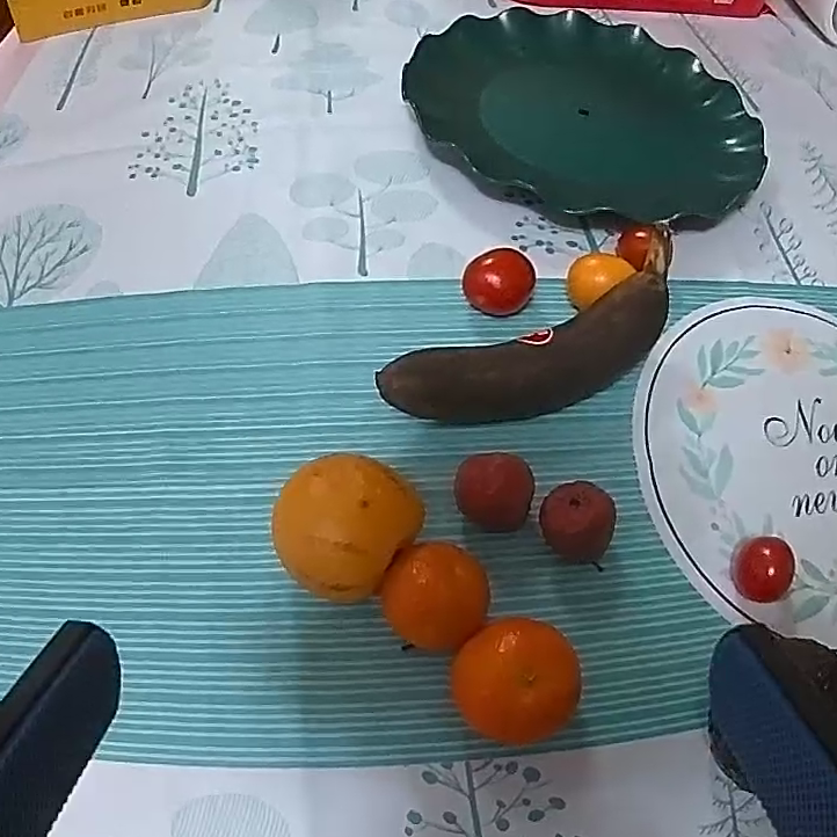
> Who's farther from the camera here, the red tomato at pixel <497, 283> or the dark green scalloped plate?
The dark green scalloped plate
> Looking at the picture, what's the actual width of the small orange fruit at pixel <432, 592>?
4 cm
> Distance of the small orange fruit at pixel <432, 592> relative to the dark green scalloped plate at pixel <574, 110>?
34 cm
